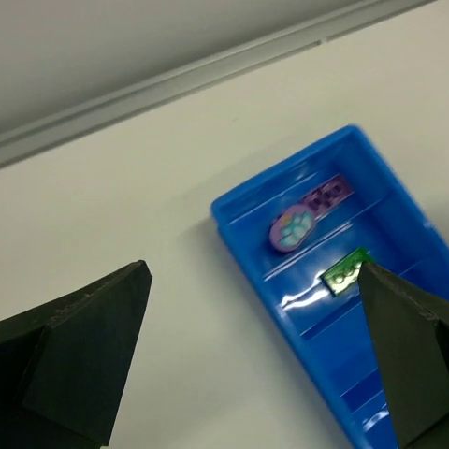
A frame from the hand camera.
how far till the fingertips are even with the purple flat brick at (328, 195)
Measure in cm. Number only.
24.4
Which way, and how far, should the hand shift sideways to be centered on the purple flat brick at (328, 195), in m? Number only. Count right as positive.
+0.084
